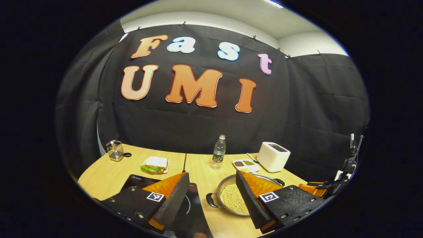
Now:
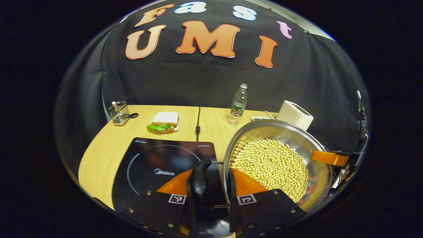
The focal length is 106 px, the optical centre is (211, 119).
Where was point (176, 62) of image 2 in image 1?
[166, 110]
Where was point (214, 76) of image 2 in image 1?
[198, 125]
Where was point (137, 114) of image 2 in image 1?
[130, 154]
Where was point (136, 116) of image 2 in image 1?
[129, 155]
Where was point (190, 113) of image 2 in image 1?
[177, 158]
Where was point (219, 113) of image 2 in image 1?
[203, 159]
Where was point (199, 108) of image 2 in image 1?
[185, 154]
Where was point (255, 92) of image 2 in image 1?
[235, 137]
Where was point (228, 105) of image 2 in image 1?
[211, 152]
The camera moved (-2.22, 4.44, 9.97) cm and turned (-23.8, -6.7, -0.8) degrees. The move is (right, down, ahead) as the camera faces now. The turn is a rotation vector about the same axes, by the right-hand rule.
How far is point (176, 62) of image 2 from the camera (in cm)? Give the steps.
Match in image 1: (166, 110)
Lens distortion: too large to triangulate
Depth ≈ 54.8 cm
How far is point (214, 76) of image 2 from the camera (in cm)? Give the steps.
Match in image 1: (198, 125)
Lens distortion: too large to triangulate
Depth ≈ 63.6 cm
